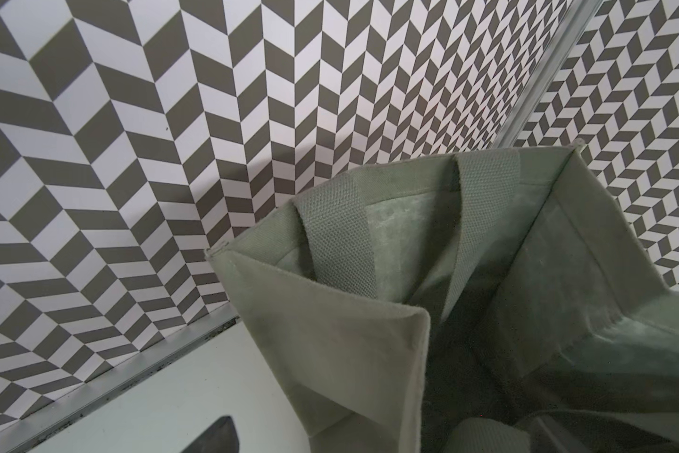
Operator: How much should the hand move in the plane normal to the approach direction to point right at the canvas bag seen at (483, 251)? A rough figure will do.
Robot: It's 10 centimetres to the right and 4 centimetres down in the gripper's frame.
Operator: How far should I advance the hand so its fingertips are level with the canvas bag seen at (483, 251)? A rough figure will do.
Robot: About 17 centimetres.
